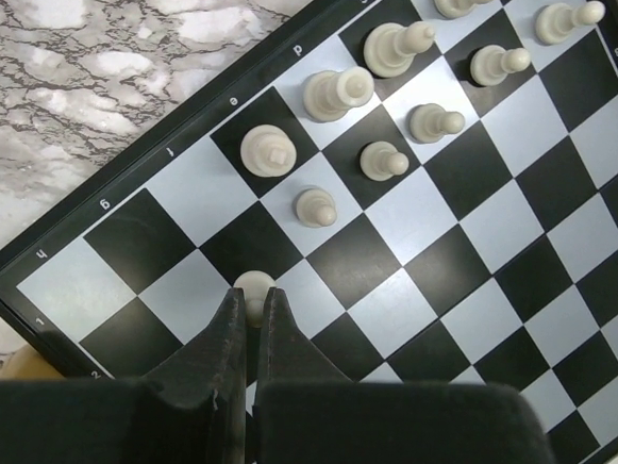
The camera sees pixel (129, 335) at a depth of 186 millimetres.
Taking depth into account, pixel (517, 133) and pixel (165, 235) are 156 millimetres apart.
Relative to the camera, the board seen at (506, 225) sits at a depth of 214 millimetres.
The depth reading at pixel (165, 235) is 181 millimetres.
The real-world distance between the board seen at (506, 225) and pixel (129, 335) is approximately 173 millimetres.
